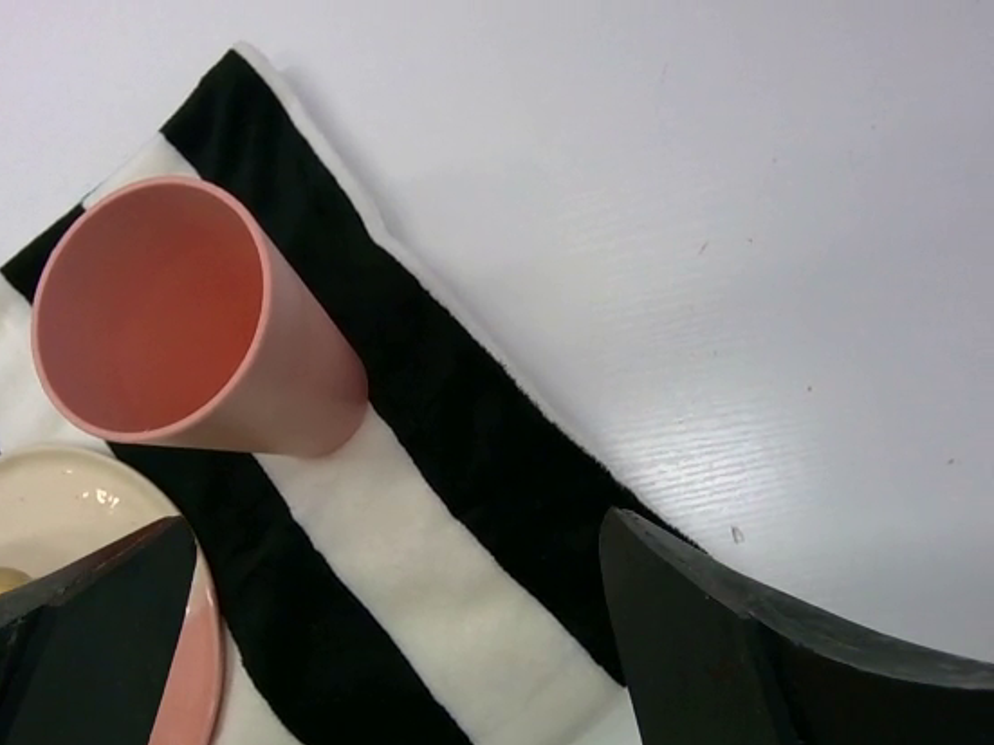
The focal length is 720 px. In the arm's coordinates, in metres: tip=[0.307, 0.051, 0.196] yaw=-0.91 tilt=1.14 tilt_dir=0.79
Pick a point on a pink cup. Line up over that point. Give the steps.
Pink cup: pixel (177, 332)
Going straight down, the gripper lands at: (513, 575)
Error right in the picture ~ -0.117 m
Error up in the picture ~ 0.094 m
Picture right, in the arm's axes = (cos(yaw), sin(yaw)) = (cos(-0.91), sin(-0.91)) = (0.614, -0.790)
Picture up, in the arm's axes = (-sin(yaw), cos(yaw)) = (0.790, 0.614)
Move = error right * picture right + error up * picture up = -0.117 * (0.614, -0.790) + 0.094 * (0.790, 0.614) = (0.002, 0.150) m
Goal = tip + move = (0.307, 0.051) + (0.002, 0.150) = (0.309, 0.201) m
Distance to move = sqrt(0.002**2 + 0.150**2) = 0.150 m
Lined up to begin with (within 0.02 m)? 0.150 >= 0.02, so no
